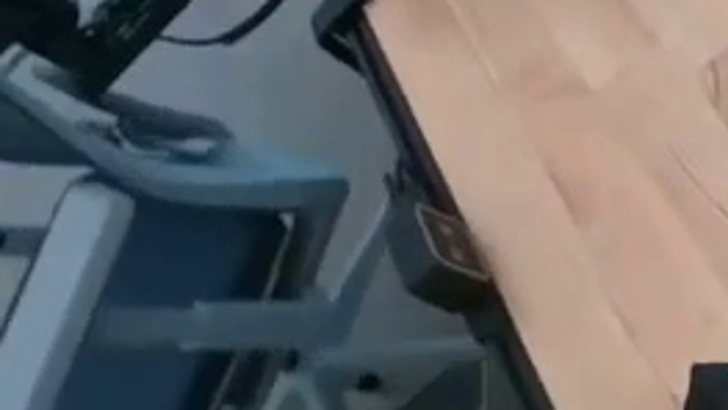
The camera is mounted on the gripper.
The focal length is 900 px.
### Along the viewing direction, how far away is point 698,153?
Approx. 432 millimeters.

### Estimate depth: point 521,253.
Approx. 484 millimeters.

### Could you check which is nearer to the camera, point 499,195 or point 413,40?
Point 499,195.

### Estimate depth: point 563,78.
Approx. 511 millimeters.

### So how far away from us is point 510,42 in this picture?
Approx. 549 millimeters.

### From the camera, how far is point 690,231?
Approx. 419 millimeters.

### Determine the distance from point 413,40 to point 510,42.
Approx. 84 millimeters.

